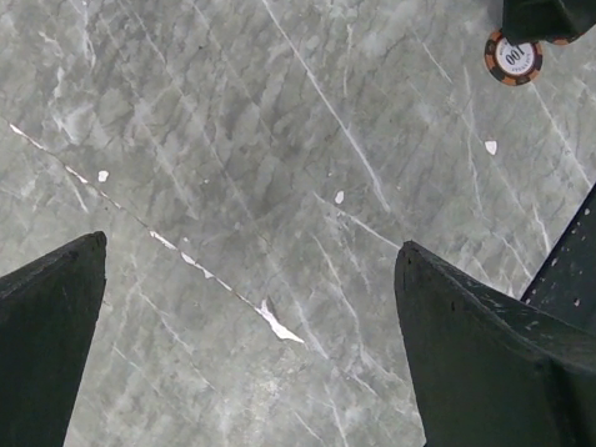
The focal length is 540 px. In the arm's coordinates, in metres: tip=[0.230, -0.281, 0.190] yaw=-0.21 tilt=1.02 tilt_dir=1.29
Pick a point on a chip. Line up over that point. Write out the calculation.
Chip: pixel (512, 63)
Spot straight below the gripper: (223, 251)
Offset right in the image ≈ 0.186 m
Offset up in the image ≈ 0.126 m
Image right, in the arm's axes = (cos(yaw), sin(yaw)) = (cos(-0.21), sin(-0.21)) = (0.978, -0.208)
Image up, in the arm's axes = (-sin(yaw), cos(yaw)) = (0.208, 0.978)
Move = offset right × image right + offset up × image up = 0.186 × (0.978, -0.208) + 0.126 × (0.208, 0.978) = (0.208, 0.085) m
Target = tip + move = (0.230, -0.281) + (0.208, 0.085) = (0.438, -0.196) m
Length of the move = √(0.208² + 0.085²) = 0.225 m
Lined up to begin with (within 0.02 m)? 0.225 ≥ 0.02, so no
